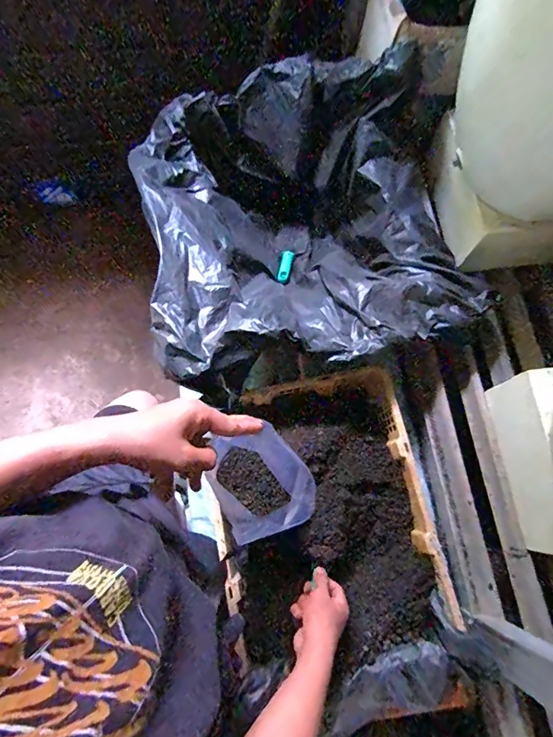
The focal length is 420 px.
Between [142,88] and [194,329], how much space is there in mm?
934

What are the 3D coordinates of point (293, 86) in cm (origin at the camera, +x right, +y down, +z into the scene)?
(3.6, -58.8, 88.4)

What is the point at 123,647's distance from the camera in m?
0.28

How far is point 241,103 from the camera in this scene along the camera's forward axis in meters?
0.87

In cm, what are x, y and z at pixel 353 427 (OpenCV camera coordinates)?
(14.4, 11.0, 78.8)

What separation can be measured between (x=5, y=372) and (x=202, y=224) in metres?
1.10

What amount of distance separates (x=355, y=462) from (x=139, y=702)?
0.56 metres

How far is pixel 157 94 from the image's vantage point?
1237mm

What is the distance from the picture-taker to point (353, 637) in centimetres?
67.3

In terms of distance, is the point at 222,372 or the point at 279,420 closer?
the point at 222,372

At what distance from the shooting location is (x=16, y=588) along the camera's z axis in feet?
0.84

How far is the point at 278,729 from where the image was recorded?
433 millimetres

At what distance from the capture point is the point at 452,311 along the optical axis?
31.08 inches

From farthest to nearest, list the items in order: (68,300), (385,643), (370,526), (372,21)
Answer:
1. (68,300)
2. (372,21)
3. (370,526)
4. (385,643)

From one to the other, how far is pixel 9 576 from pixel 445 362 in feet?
2.83

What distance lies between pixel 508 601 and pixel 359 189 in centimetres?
89.0

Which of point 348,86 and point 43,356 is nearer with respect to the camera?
point 348,86

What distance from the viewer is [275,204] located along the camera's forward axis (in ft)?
3.19

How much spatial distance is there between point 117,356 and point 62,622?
1.33 meters

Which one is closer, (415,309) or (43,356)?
(415,309)

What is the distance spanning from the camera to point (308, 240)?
1029mm

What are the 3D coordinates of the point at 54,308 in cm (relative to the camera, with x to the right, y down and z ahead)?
(-77.2, -20.8, 147.4)

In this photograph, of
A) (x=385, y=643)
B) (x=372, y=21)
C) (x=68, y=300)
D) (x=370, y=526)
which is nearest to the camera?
(x=385, y=643)
